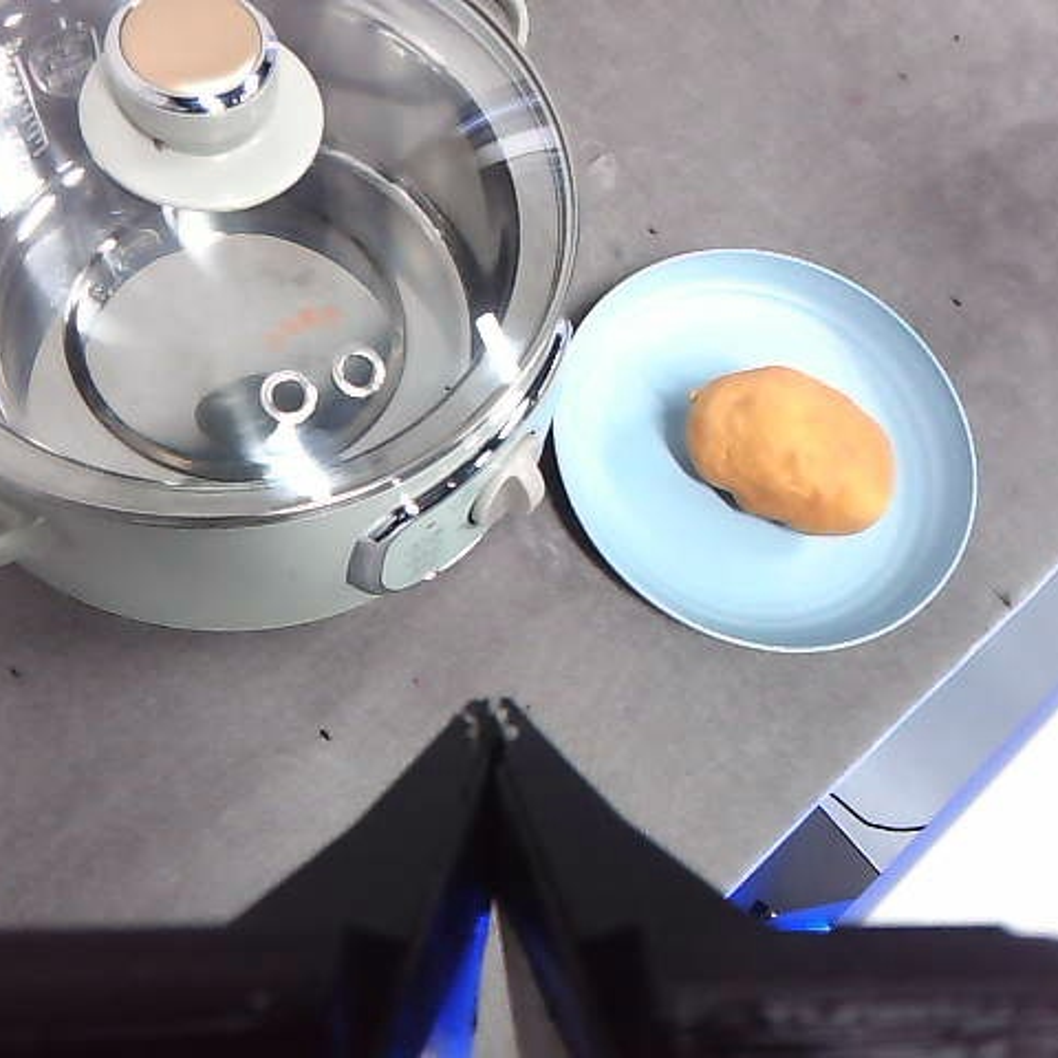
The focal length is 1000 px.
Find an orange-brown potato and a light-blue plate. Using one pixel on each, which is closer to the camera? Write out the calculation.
Orange-brown potato: pixel (787, 450), depth ≈ 42.5 cm
Light-blue plate: pixel (638, 417), depth ≈ 47.0 cm
Comparison: 42.5 < 47.0
Answer: orange-brown potato
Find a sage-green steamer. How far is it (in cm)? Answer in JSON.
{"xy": [186, 563], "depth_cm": 31.8}
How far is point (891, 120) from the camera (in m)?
0.563
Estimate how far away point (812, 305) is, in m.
0.500
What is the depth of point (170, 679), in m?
0.410
